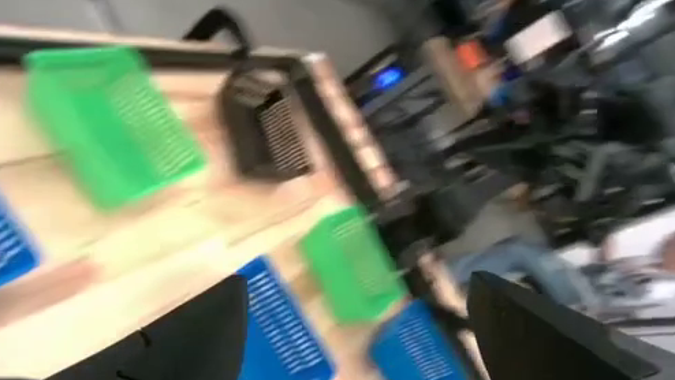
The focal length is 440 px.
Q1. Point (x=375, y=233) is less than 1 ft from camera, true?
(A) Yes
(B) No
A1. B

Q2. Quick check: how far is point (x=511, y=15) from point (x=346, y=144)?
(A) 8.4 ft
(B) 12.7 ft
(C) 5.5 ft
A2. B

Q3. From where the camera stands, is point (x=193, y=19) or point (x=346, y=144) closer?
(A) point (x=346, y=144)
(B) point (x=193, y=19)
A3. A

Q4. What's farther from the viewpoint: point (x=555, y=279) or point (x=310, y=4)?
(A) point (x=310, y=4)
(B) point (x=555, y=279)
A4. A

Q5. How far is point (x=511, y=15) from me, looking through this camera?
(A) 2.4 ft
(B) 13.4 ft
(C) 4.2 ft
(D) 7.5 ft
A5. B

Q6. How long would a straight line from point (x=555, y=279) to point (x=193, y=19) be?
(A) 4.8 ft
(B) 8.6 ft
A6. B

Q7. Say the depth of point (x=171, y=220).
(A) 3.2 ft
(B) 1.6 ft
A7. B

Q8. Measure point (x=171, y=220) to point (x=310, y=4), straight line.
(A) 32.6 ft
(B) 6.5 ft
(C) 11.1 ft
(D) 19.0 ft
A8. C

